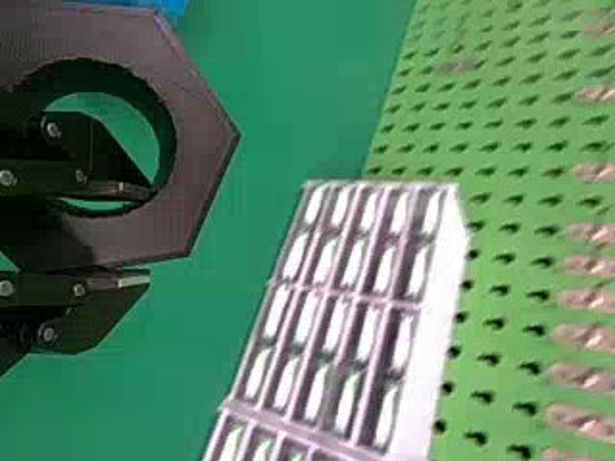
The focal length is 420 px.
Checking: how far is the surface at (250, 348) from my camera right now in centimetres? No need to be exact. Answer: 53 cm
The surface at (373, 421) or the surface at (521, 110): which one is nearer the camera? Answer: the surface at (373, 421)
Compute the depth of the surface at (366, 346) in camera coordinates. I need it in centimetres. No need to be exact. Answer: 46 cm
